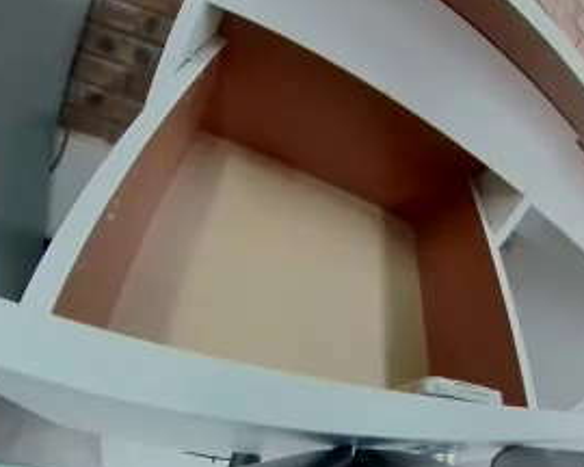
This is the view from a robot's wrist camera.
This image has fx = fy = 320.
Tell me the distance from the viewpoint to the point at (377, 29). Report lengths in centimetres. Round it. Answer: 21cm.
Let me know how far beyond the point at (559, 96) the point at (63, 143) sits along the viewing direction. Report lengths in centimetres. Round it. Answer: 51cm.
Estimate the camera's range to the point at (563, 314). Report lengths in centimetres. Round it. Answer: 58cm.
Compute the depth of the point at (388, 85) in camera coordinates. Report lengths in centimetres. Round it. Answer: 22cm.
